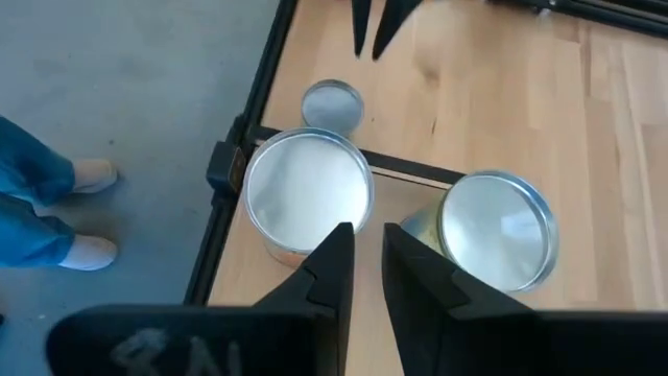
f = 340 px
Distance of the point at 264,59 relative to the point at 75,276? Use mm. I get 1077 mm.
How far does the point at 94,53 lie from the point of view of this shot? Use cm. Close to 137 cm.
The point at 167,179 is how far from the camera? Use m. Approximately 1.24 m.
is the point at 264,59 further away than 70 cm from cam nope
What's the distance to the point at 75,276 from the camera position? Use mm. Approximately 1110 mm.
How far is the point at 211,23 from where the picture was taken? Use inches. 58 in.
